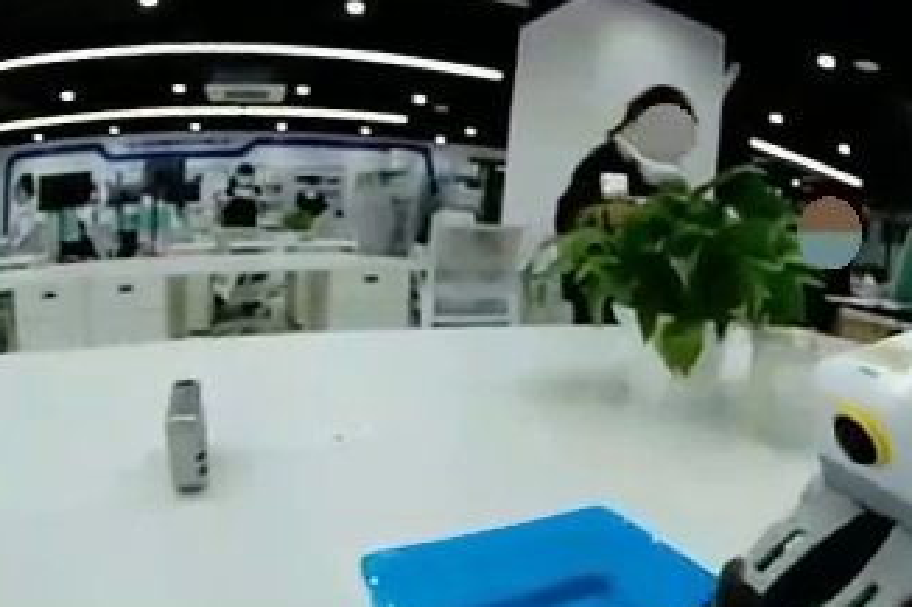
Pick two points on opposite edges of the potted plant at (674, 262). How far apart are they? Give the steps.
Physical size ≈ 24.3 cm
Opposite edges: (652, 197), (713, 371)
Size in pixels = √((713 − 652)² + (371 − 197)²) = 184 px
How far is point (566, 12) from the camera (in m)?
3.103
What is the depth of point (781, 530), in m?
0.239
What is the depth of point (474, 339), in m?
1.110
